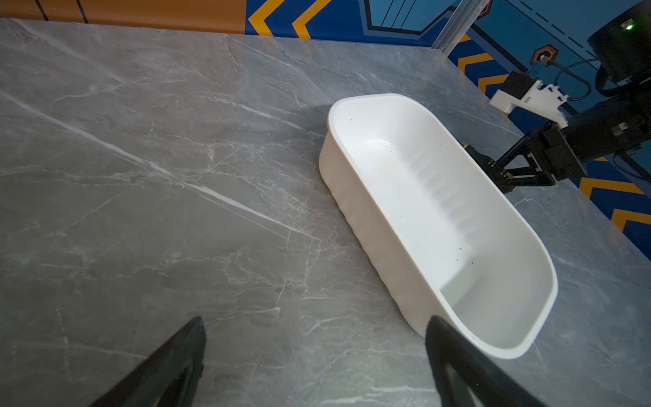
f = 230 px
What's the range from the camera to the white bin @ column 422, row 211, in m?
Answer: ~0.29m.
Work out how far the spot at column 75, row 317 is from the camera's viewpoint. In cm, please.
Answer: ~14cm.
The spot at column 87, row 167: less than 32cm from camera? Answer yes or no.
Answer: Yes.
